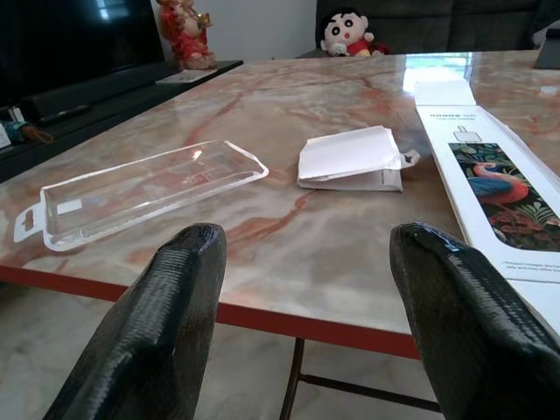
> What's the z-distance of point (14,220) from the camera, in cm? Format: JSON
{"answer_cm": 30.4}
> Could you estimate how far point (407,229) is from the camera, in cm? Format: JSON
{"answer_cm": 9.3}
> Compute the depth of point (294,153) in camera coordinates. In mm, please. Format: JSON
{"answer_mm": 377}
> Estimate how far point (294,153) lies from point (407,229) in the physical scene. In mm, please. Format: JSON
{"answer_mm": 292}
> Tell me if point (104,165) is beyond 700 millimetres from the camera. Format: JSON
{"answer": false}
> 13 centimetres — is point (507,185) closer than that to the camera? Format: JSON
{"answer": false}
